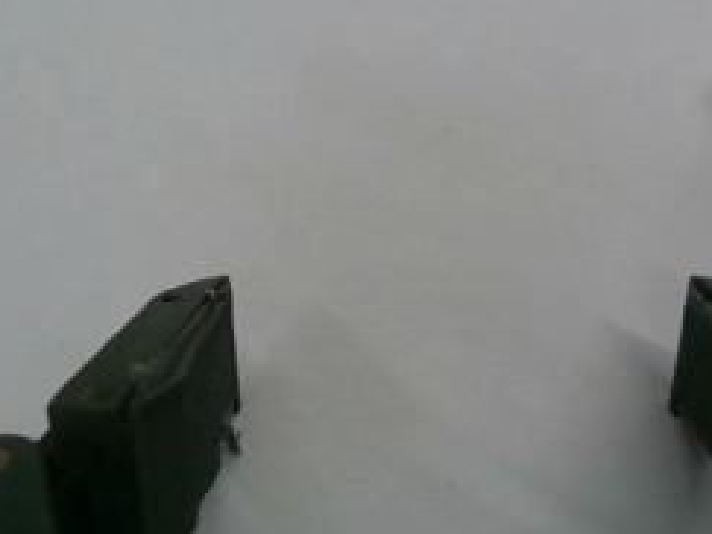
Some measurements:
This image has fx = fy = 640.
**Question:** Let me know the depth of the spot at column 637, row 315.
A: 11.5 centimeters B: 6.0 centimeters
**Answer:** A

**Question:** Which is closer: the spot at column 180, row 479, the spot at column 329, row 315?
A: the spot at column 180, row 479 B: the spot at column 329, row 315
**Answer:** A

**Question:** Need depth of the spot at column 168, row 95 from the camera.
A: 2.6 centimeters B: 4.7 centimeters C: 14.7 centimeters D: 8.3 centimeters
**Answer:** C

**Question:** camera to the spot at column 306, row 394 distance pls
A: 11.1 centimeters B: 15.9 centimeters C: 7.7 centimeters
**Answer:** A

